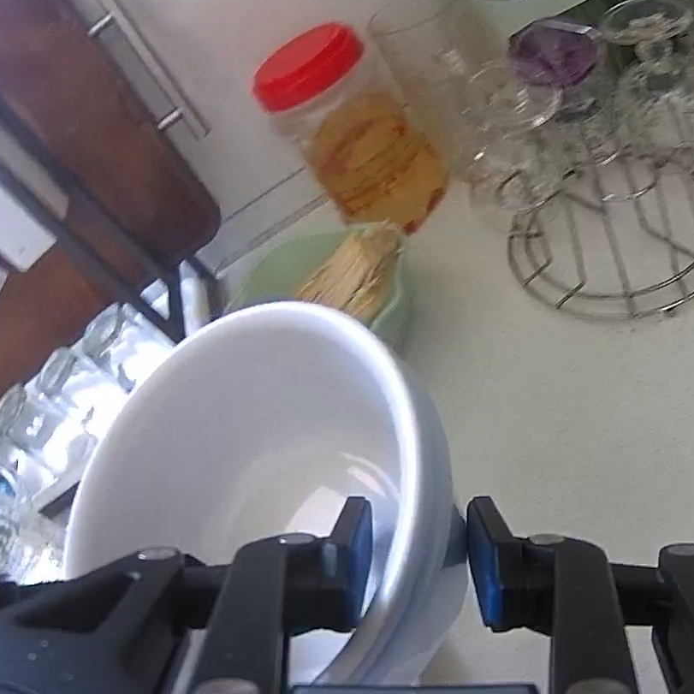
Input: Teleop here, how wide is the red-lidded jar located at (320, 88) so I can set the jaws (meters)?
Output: 0.086 meters
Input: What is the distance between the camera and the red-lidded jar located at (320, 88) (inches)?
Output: 16.8 inches
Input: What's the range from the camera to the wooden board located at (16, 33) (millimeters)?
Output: 368 millimeters
